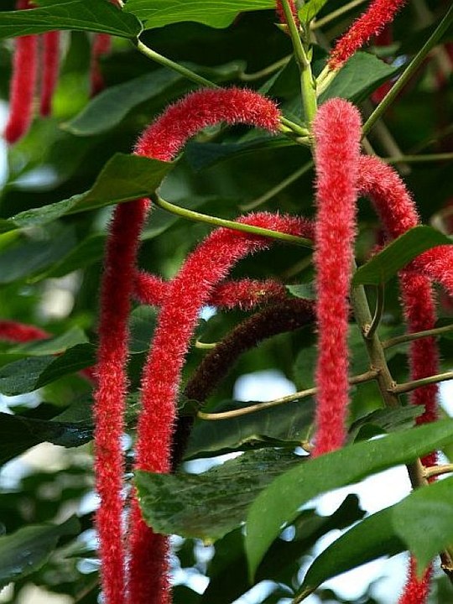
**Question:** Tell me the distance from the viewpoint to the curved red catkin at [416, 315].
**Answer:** It's about 109.4 cm away.

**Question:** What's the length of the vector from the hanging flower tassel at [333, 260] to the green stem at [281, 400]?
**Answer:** Somewhere around 22.1 cm.

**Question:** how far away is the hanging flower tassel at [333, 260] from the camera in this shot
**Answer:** I'd say 92.1 cm.

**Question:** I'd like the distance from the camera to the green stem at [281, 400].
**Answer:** It's 112.2 cm away.

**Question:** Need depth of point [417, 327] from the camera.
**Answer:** It's about 109.5 cm away.

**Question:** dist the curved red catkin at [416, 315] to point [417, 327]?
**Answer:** Around 0.8 cm, point to point.

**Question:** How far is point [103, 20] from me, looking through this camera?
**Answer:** I'd say 113.0 cm.

